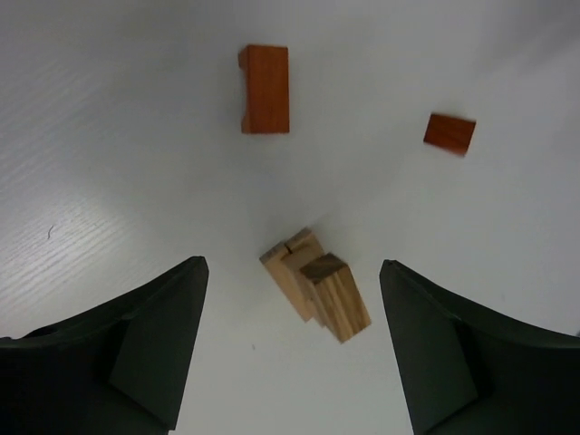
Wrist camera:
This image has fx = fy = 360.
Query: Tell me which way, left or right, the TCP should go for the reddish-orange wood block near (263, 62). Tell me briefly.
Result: Confirmed: left.
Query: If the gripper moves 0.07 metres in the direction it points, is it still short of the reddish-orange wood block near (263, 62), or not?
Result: Yep
